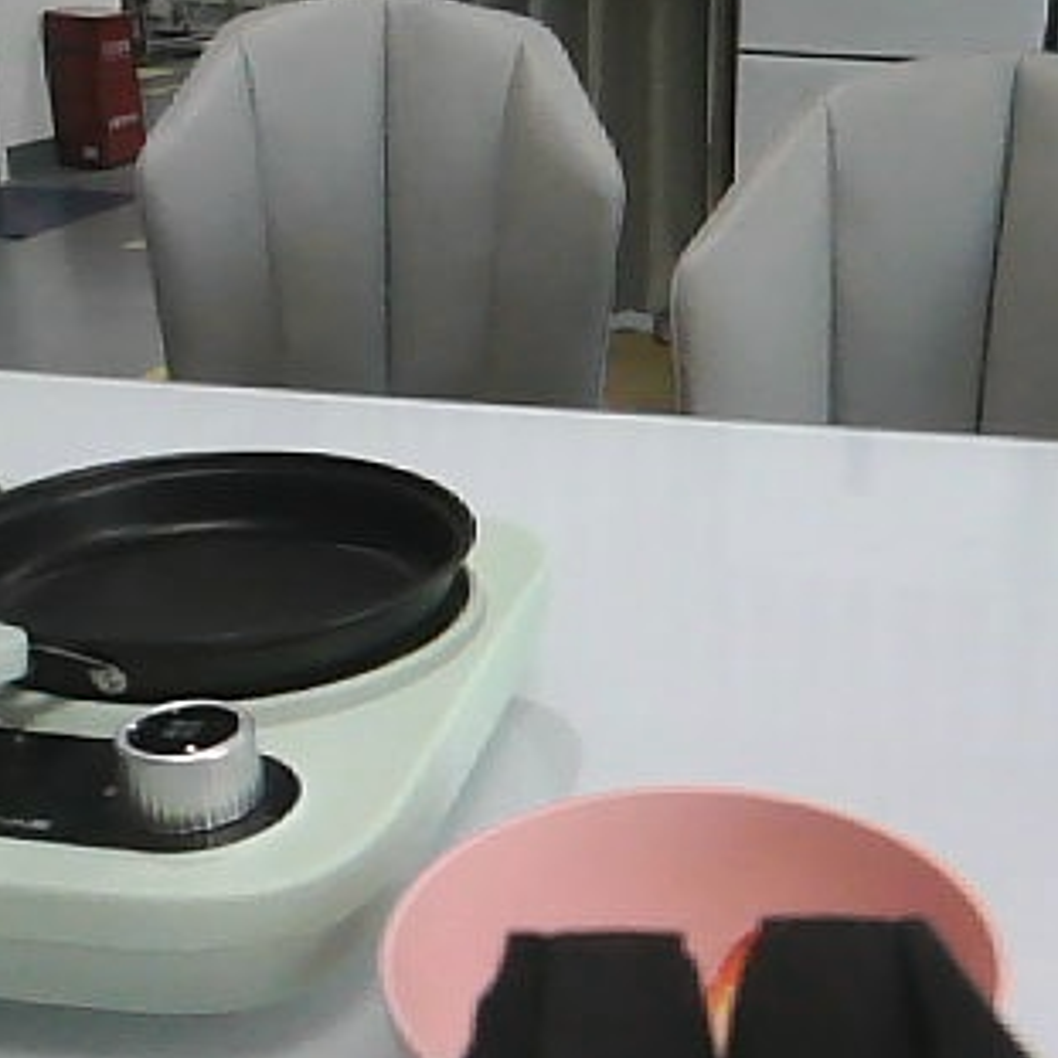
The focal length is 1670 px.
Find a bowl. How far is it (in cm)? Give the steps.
Position in the image: (702, 862)
Endpoints: (381, 957), (953, 873)
Size in the image = √((953 − 381)² + (957 − 873)²) = 578 px
Physical size ≈ 13.4 cm
Depth = focal length × physical size / size in the image = 1670 × 13.4 / 578 = 38.7 cm
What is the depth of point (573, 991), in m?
0.104
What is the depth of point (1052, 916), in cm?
47.8
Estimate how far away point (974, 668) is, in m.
0.631
